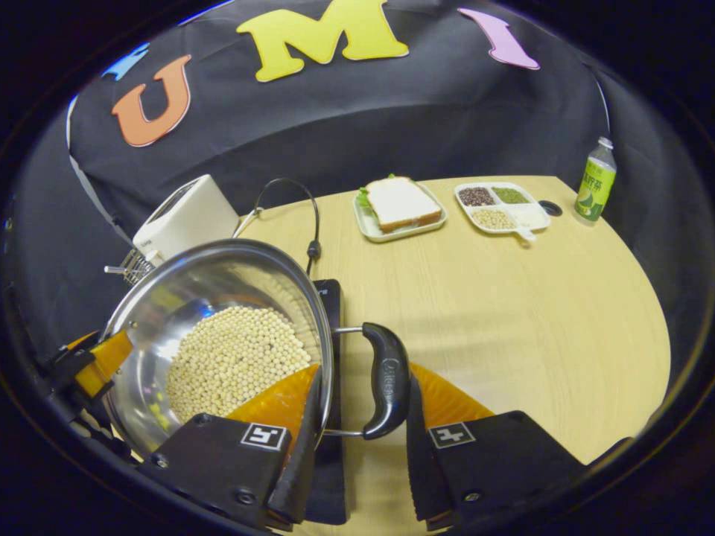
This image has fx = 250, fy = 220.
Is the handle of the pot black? Yes, it's black.
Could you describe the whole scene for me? A gripper with orange and black fingers is at the handle of a shiny metal pot holding pale round beans, on a light wood table. Around it are a white appliance, a sandwich on a plate, a divided dish with small beans or grains, and a bottle with a green label. Dark fabric hangs behind the table, with large colorful letters on it.
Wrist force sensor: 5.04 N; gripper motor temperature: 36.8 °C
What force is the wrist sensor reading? The wrist force sensor reads 5.04 N.
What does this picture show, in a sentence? It shows a gripper at the handle of a metal pot of pale beans on a wooden table, with a sandwich, a divided dish and a bottle further back.
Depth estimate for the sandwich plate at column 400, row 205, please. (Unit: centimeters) 38.6
